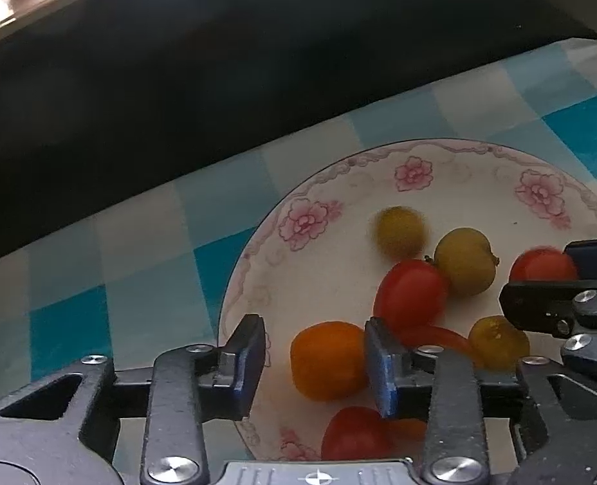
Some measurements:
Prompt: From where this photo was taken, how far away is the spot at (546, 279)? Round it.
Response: 16 centimeters

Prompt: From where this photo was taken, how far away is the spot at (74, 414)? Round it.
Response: 7 centimeters

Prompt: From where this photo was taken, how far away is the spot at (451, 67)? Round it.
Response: 28 centimeters

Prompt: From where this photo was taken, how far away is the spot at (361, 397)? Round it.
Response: 18 centimeters

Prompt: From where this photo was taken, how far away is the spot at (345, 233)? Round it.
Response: 23 centimeters

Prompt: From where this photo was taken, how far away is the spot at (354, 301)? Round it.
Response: 22 centimeters

